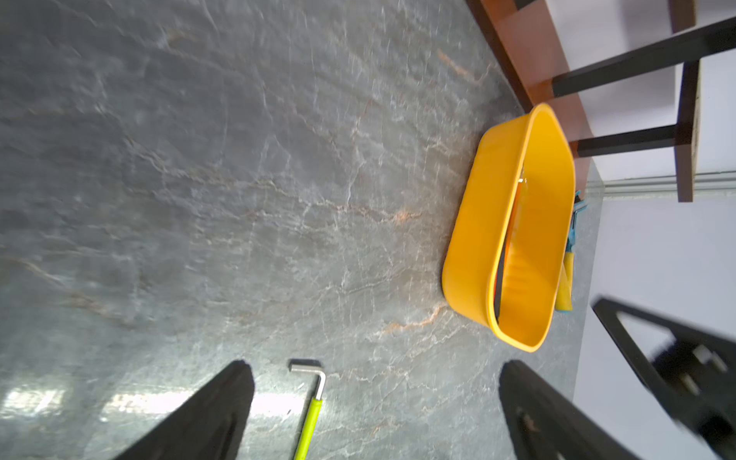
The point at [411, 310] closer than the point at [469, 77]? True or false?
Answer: true
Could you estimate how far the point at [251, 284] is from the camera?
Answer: 172mm
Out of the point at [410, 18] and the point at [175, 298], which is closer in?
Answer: the point at [175, 298]
